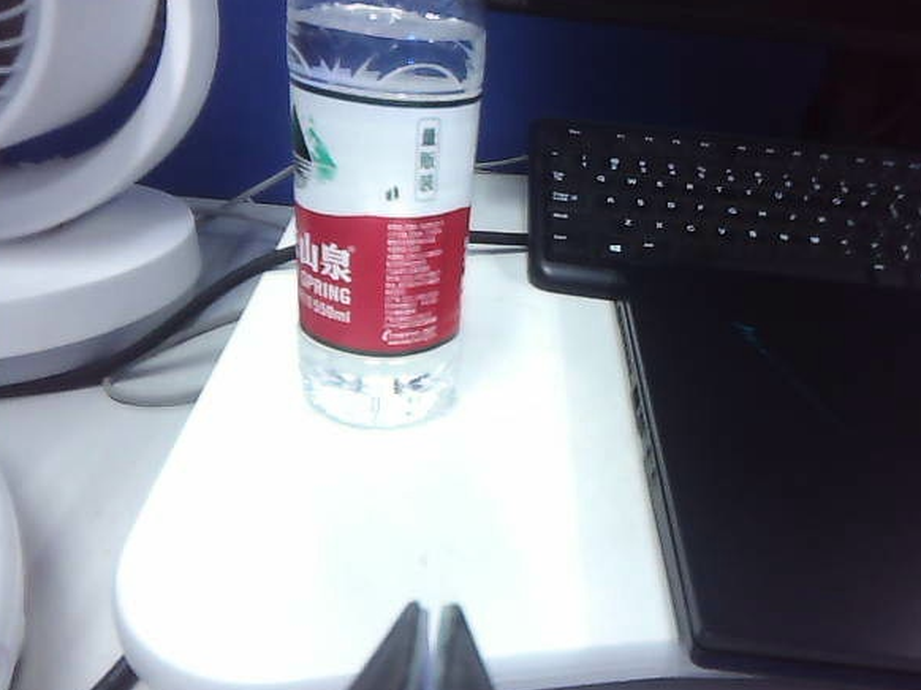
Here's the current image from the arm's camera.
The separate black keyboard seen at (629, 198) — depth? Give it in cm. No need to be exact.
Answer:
44 cm.
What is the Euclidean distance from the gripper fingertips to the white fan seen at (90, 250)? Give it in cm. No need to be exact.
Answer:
Estimated at 37 cm.
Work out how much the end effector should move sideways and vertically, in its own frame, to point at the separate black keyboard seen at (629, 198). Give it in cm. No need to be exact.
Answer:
It's 8 cm right and 7 cm down.
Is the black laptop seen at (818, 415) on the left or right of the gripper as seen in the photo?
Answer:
Right, as far as I can tell.
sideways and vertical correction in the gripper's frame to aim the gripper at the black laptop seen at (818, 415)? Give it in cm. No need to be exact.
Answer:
The gripper should go 14 cm right and 10 cm down.
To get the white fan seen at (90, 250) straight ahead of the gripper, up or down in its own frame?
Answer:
To aim directly at the white fan seen at (90, 250), the end effector must shift, in its own frame, down.
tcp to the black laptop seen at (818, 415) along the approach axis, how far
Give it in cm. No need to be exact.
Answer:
About 18 cm.
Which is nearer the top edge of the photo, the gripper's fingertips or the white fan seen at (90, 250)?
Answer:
The white fan seen at (90, 250) is closer to the top edge than the gripper's fingertips.
